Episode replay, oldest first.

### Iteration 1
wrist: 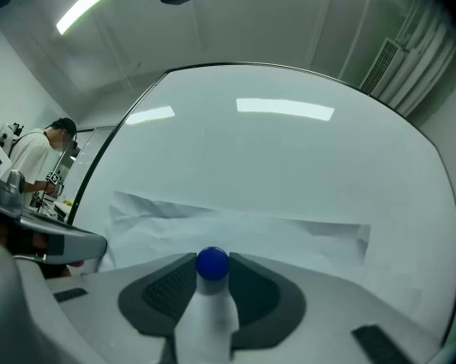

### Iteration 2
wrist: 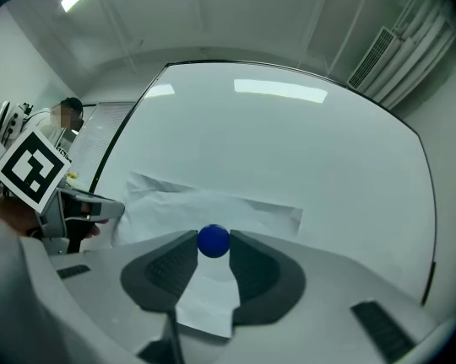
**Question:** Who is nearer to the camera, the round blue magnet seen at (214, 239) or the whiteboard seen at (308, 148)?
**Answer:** the round blue magnet

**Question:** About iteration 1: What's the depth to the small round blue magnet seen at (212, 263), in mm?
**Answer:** approximately 101 mm

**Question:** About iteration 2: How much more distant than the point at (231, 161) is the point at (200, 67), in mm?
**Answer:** approximately 80 mm

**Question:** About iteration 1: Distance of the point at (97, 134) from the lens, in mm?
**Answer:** approximately 1483 mm

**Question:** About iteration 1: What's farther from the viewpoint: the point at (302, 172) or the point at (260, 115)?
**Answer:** the point at (260, 115)

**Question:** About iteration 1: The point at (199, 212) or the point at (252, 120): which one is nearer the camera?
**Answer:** the point at (199, 212)

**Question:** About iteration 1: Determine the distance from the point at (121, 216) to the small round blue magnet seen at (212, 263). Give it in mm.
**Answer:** approximately 126 mm

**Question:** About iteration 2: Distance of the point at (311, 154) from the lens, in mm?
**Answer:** approximately 208 mm

